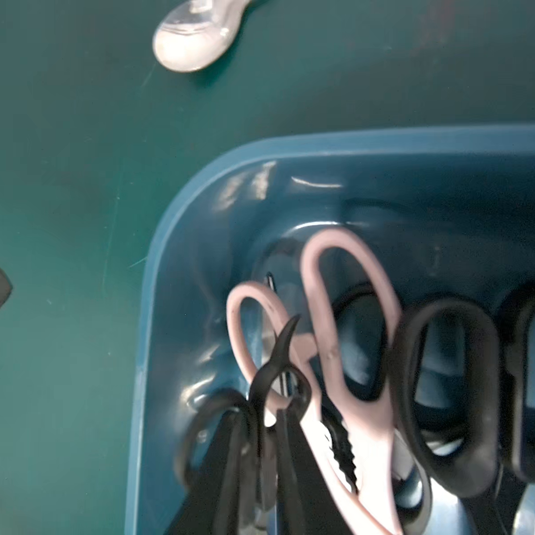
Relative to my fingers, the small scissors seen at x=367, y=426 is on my right.
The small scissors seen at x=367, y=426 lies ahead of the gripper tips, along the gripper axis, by 12 millimetres.
